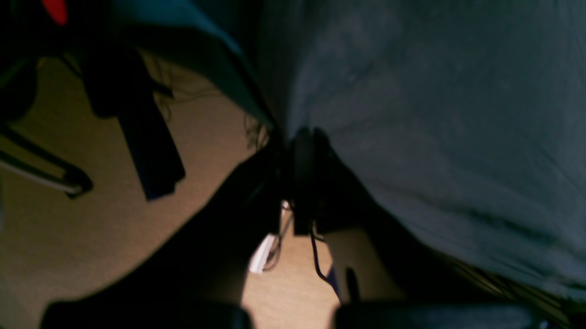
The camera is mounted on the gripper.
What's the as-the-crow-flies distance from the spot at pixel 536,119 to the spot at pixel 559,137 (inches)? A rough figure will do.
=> 1 inch
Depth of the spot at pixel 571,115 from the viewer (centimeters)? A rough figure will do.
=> 19 centimeters
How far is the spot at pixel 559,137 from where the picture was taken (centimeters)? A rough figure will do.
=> 19 centimeters
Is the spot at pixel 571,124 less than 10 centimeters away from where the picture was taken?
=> No
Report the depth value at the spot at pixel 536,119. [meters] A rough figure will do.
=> 0.19 meters
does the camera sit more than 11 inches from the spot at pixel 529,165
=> No
